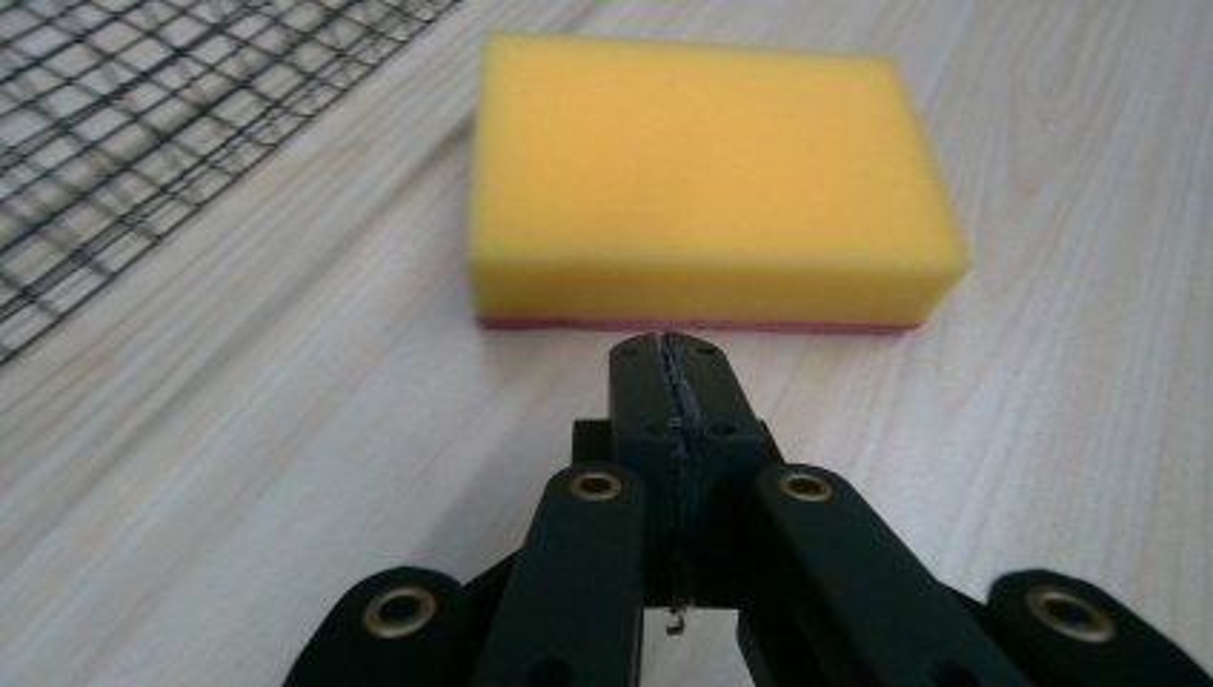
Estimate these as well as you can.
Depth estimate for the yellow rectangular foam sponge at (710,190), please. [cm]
14.0 centimeters.
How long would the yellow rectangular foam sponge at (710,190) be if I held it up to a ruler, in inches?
4.3 inches.
